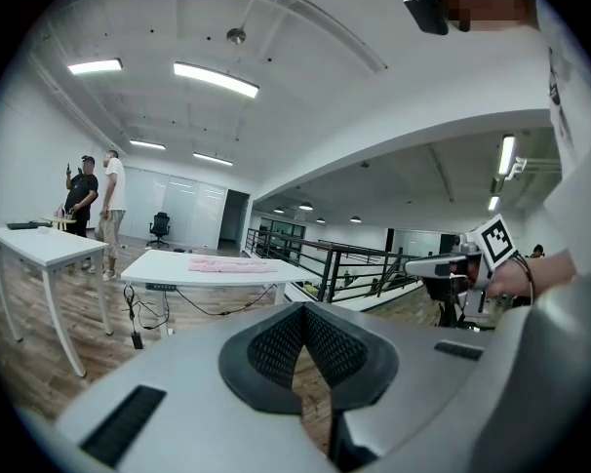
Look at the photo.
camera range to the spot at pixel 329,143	209cm
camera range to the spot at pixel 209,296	188cm
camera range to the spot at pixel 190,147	444cm
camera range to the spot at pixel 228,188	542cm
